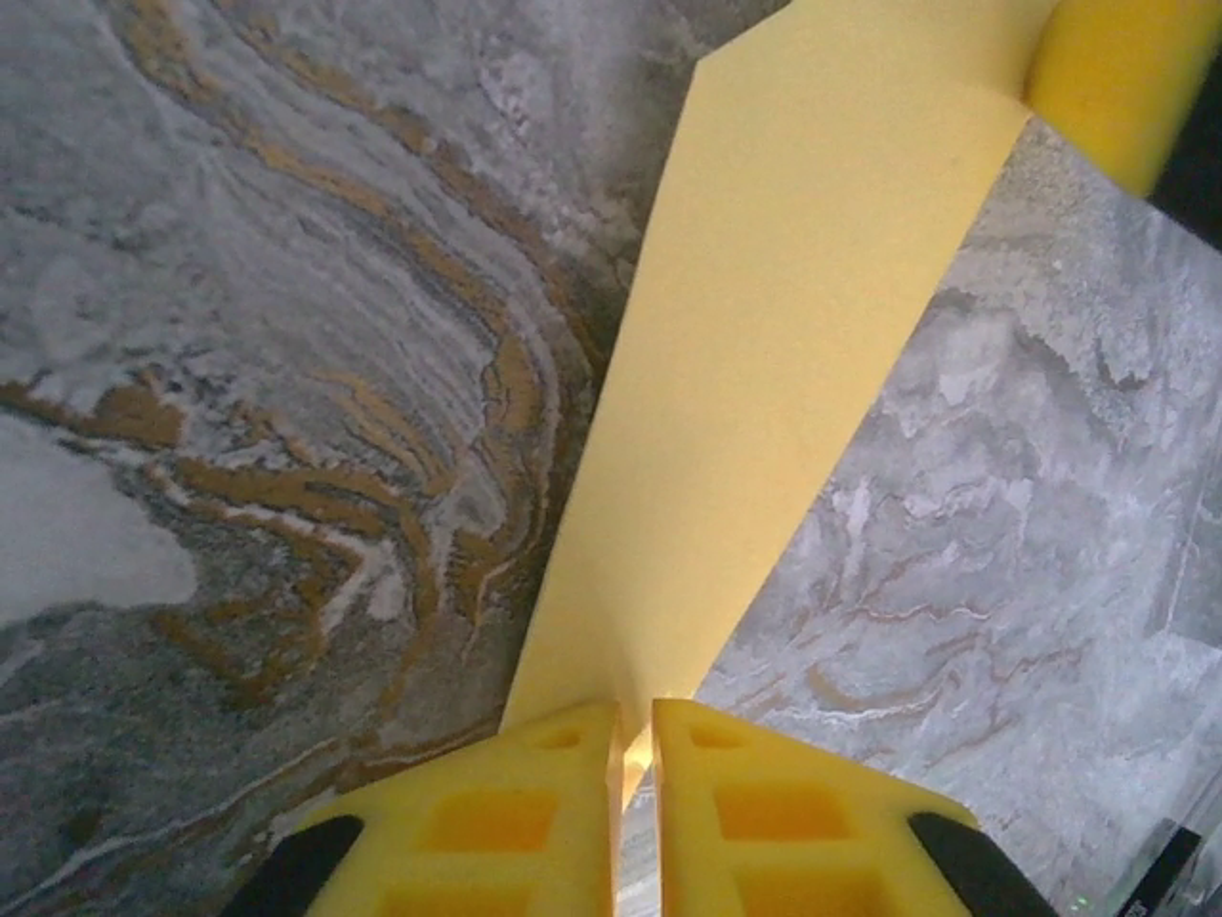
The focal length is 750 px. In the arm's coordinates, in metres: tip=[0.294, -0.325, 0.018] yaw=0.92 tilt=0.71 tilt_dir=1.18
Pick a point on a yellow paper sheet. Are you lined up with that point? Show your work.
Yellow paper sheet: at (846, 134)
Spot straight below the gripper: (616, 730)
Error right in the picture ≈ 0.031 m
Error up in the picture ≈ 0.073 m
Picture right, in the arm's axes = (cos(yaw), sin(yaw)) = (cos(0.92), sin(0.92)) = (0.606, 0.796)
Picture up, in the arm's axes = (-sin(yaw), cos(yaw)) = (-0.796, 0.606)
Move = error right × picture right + error up × picture up = 0.031 × (0.606, 0.796) + 0.073 × (-0.796, 0.606) = (-0.039, 0.069) m
Goal = tip + move = (0.294, -0.325) + (-0.039, 0.069) = (0.255, -0.256) m
Distance to move = √((-0.039)² + 0.069²) = 0.079 m
Lined up (within 0.02 m)? 0.079 ≥ 0.02, so no
